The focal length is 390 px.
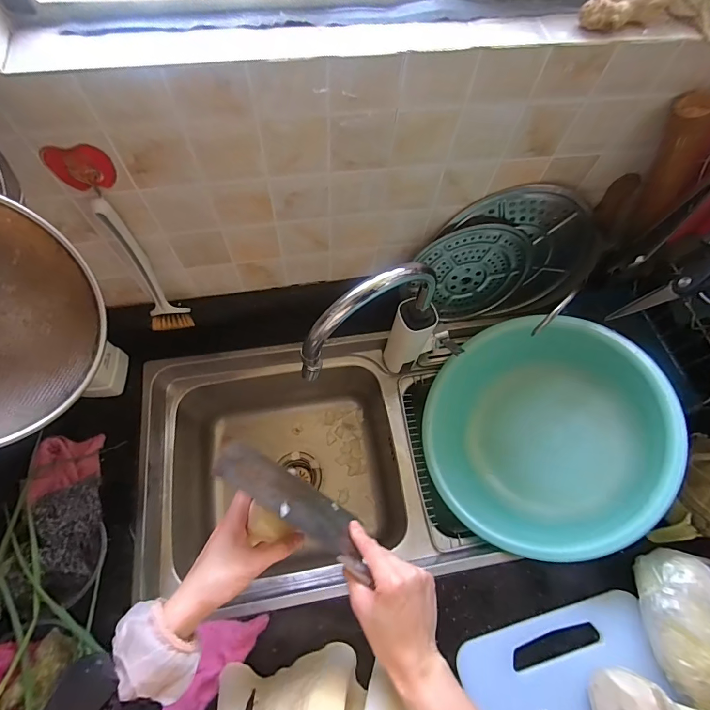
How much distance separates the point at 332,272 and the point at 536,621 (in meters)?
0.621

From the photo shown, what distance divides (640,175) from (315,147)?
1.586ft

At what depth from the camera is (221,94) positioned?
0.372 meters

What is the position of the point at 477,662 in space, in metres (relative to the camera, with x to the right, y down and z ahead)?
(0.172, 0.433, 0.542)

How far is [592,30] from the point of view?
38.9 centimetres

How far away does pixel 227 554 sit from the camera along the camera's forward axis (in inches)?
15.41

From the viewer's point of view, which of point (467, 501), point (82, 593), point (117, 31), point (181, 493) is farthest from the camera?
point (181, 493)

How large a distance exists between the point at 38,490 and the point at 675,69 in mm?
969

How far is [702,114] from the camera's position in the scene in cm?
44.1

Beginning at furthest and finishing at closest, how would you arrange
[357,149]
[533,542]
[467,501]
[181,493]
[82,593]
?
1. [181,493]
2. [467,501]
3. [533,542]
4. [82,593]
5. [357,149]

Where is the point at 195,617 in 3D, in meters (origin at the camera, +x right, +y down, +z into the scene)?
(-0.149, 0.245, 0.360)

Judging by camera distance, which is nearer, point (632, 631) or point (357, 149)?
point (357, 149)

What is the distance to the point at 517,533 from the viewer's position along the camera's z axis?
61.8cm

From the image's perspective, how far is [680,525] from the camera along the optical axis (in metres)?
0.582

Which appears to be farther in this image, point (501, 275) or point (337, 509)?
point (501, 275)

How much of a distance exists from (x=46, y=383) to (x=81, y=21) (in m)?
0.334

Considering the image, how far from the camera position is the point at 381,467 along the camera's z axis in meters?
0.853

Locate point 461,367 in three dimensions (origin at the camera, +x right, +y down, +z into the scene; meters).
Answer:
(0.204, 0.024, 0.735)

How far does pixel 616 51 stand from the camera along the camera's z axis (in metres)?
0.400

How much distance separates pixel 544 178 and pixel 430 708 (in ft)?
2.074

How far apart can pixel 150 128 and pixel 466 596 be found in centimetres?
72.3

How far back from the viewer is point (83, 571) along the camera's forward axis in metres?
0.526

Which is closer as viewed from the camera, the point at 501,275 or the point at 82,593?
the point at 82,593
